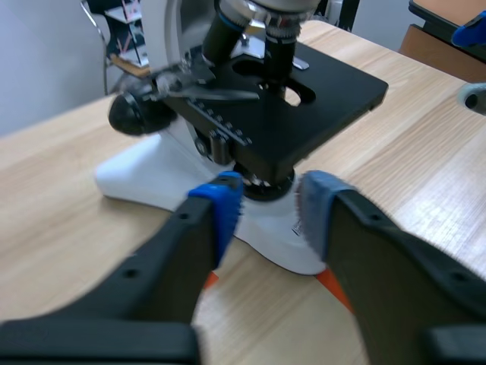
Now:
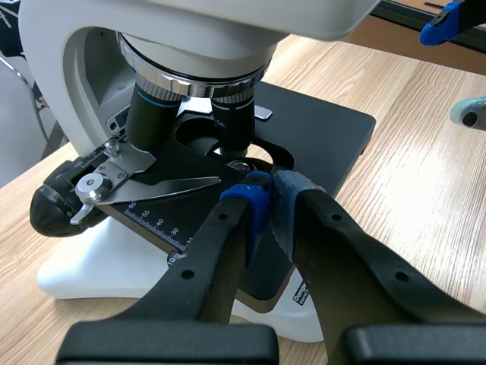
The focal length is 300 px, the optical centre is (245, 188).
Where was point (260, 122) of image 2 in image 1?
[297, 70]
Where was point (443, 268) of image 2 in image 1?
hidden
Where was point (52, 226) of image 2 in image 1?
[123, 122]
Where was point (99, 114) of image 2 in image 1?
[180, 42]
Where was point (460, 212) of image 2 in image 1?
[461, 213]
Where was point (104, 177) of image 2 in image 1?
[178, 78]
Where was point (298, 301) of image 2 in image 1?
[296, 232]
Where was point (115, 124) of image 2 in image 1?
[188, 53]
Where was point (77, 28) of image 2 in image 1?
out of view
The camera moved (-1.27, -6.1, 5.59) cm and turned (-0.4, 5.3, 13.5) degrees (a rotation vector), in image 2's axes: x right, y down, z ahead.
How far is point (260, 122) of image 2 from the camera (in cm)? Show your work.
Match in image 1: (297, 70)
Lens distortion: small
Without the rotation = (297, 70) rotated by (0.4, -5.3, -13.5) degrees = (240, 63)
Disparity in y = 63 − 122 = -59 px
Pixels from centre = 63 − 188 = -125 px
Depth = (focal length × move down − pixels from centre × move ahead) / disparity = (300 × (-6.1) − (-125) × 5.59) / (-59) = (-1830 − (-698.75)) / (-59) = -1131.25 / (-59) = 19.2 cm
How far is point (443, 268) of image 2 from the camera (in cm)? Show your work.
Match in image 1: hidden, so can't triangulate
Depth ≈ 31.1 cm
